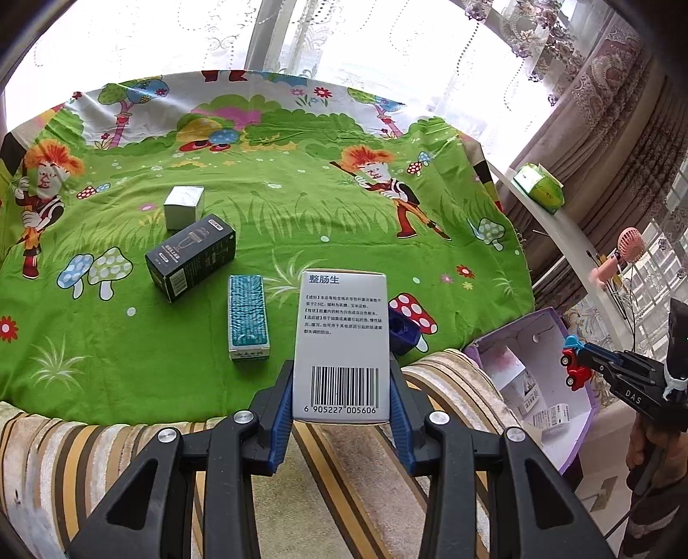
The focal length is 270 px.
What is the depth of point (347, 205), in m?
0.38
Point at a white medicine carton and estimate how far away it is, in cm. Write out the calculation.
Pixel: (342, 333)
Opposite edges: (296, 345), (388, 347)
Span in pixels = √((388 - 296)² + (347 - 345)²) = 92 px
True span ≈ 3.8 cm
Distance = focal length × true span / span in pixels = 270 × 3.8 / 92 = 11.2 cm
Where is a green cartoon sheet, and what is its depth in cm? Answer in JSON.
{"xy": [321, 175], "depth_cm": 41.3}
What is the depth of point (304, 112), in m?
0.47
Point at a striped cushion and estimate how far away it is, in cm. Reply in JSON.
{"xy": [326, 503], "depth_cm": 10.0}
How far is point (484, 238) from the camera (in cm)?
43.5
